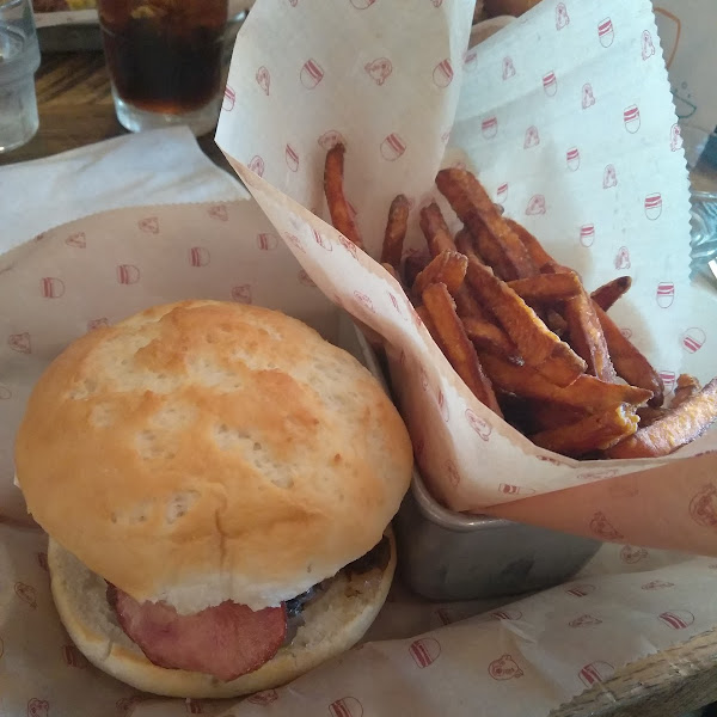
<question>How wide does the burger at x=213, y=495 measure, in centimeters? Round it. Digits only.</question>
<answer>11</answer>
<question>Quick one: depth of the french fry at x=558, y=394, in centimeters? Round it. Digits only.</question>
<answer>32</answer>
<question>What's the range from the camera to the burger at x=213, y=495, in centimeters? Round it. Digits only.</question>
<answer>30</answer>
